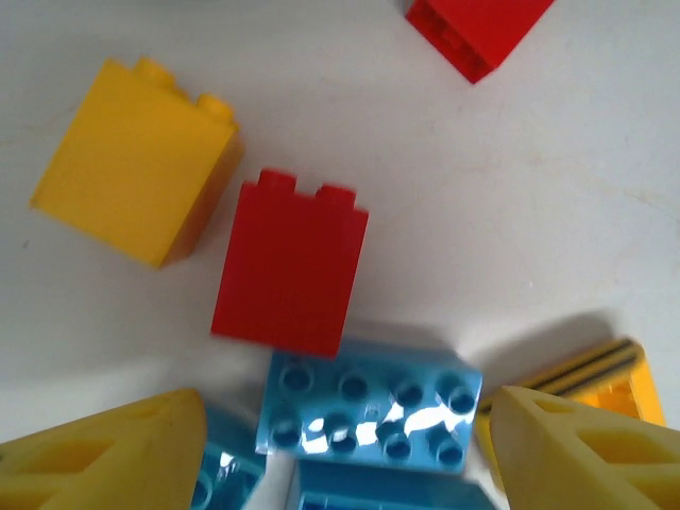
### Which is nearer in depth, the yellow brick at (x=133, y=159) or the blue brick at (x=367, y=404)?
the yellow brick

### Does the gap between the lens and the red brick at (x=289, y=267) exceed 4 cm? (yes/no)
yes

### Estimate depth: the point at (x=601, y=406). Give it in centimetres. Round it.
approximately 13 cm

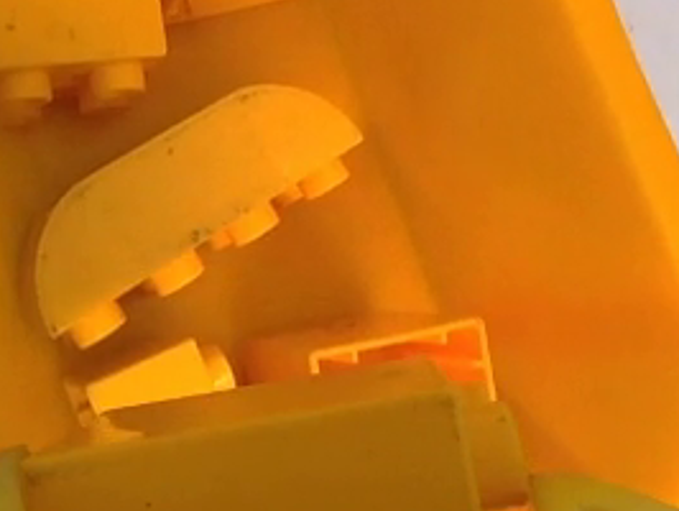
### Which is nearer in depth, the point at (x=447, y=149) or the point at (x=80, y=305)?
the point at (x=80, y=305)

### Does the gap between the lens and the yellow bin at (x=565, y=54) exceed 20 cm? (yes/no)
no

### Estimate depth: the curved yellow brick at (x=195, y=208). Give it in centimetres. Round it.
approximately 17 cm

